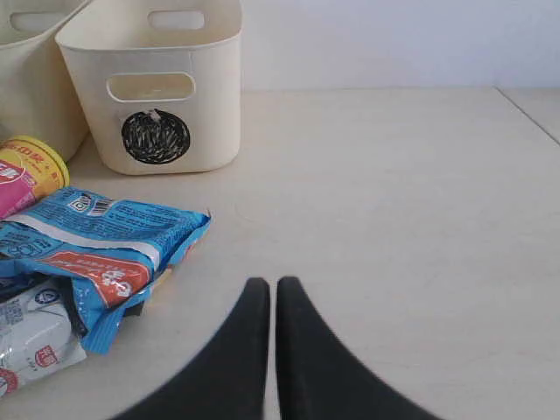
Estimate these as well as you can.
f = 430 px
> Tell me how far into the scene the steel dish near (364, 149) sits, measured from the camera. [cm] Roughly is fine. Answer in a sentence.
I can't answer that: there isn't a steel dish in the photo.
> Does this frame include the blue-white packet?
Yep.
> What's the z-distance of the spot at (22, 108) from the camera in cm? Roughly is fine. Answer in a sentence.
Looking through the camera, the spot at (22, 108) is about 42cm away.
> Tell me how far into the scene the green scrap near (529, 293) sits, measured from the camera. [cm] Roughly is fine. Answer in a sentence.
No green scrap in view, so I can't say.
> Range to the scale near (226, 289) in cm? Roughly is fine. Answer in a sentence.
This image doesn't seem to have a scale in it.
